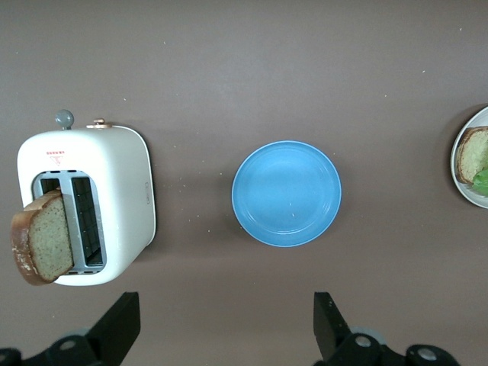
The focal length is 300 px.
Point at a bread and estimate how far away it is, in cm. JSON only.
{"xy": [40, 235], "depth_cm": 35.6}
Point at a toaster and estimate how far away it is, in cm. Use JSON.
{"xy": [97, 163], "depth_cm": 38.8}
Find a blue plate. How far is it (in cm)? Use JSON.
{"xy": [287, 183], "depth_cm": 54.7}
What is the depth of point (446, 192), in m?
0.560
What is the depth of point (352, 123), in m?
0.533
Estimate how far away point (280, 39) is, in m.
0.503
